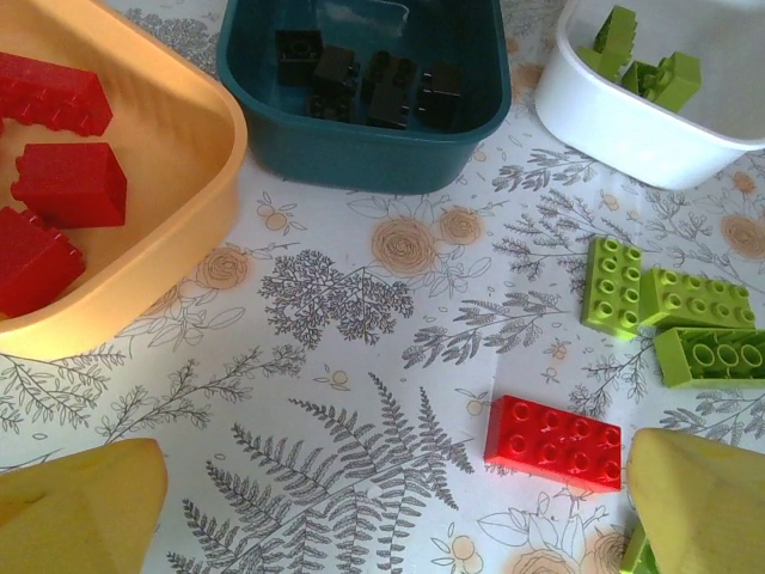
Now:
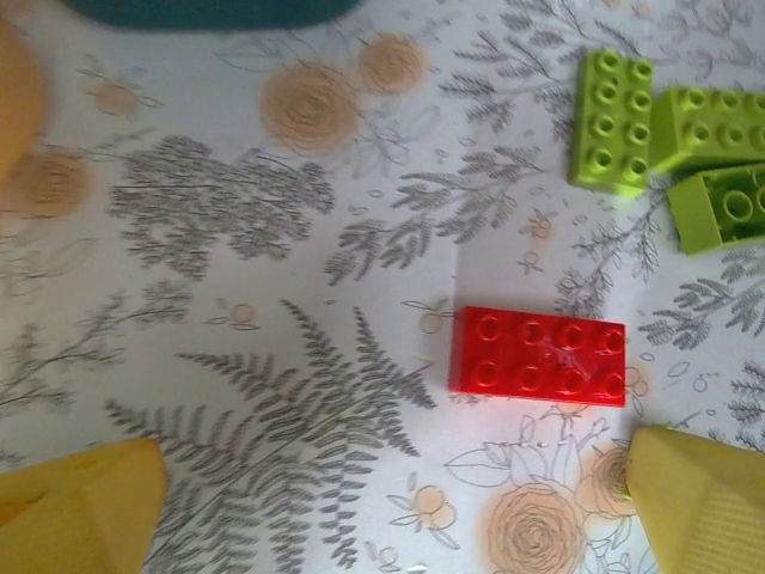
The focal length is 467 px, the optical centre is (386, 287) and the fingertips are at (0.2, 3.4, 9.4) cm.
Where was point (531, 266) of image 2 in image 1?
[551, 378]
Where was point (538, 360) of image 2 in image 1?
[556, 442]
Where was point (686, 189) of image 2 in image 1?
[666, 338]
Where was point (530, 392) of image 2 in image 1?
[549, 465]
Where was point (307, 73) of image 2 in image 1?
[404, 224]
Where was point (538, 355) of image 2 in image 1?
[555, 438]
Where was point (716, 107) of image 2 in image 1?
[686, 285]
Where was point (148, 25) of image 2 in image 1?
[305, 179]
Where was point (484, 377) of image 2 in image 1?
[516, 446]
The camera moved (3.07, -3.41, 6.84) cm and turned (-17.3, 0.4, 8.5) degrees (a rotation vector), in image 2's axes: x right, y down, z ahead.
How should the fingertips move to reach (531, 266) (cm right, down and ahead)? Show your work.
Match in image 1: (551, 378)
Lens distortion: small
Corrected for the turn = (551, 378) rotated by (17.3, -0.4, -8.5) degrees = (548, 211)
Disparity in y = 211 - 266 = -55 px
Pixels from centre = 211 - 287 = -76 px
Depth = (focal length × move down - pixels from centre × move ahead) / disparity = (467 × (-3.41) - (-76) × 6.84) / (-55) = (-1592.47 - (-519.84)) / (-55) = -1072.63 / (-55) = 19.5 cm
Right of the camera = (x - centre x) × depth / focal length = (531 - 386) × 19.5 / 467 = 6.1 cm
Down from the camera = (y - centre y) × depth / focal length = (266 - 287) × 19.5 / 467 = -0.9 cm
Offset = (right, down, depth) - fingertips = (6.1, -0.9, 19.5) - (0.2, 3.4, 9.4) = (5.9, -4.3, 10.1) cm
Would the fingertips close on that exact spot? no
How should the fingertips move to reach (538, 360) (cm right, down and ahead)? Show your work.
Match in image 1: (556, 442)
Lens distortion: small
Corrected for the turn = (556, 442) rotated by (17.3, -0.4, -8.5) degrees = (555, 271)
Disparity in y = 271 - 360 = -89 px
Pixels from centre = 271 - 287 = -16 px
Depth = (focal length × move down - pixels from centre × move ahead) / disparity = (467 × (-3.41) - (-16) × 6.84) / (-89) = (-1592.47 - (-109.44)) / (-89) = -1483.03 / (-89) = 16.7 cm
Right of the camera = (x - centre x) × depth / focal length = (538 - 386) × 16.7 / 467 = 5.4 cm
Down from the camera = (y - centre y) × depth / focal length = (360 - 287) × 16.7 / 467 = 2.6 cm
Offset = (right, down, depth) - fingertips = (5.4, 2.6, 16.7) - (0.2, 3.4, 9.4) = (5.2, -0.8, 7.3) cm
Would the fingertips close on that exact spot? no
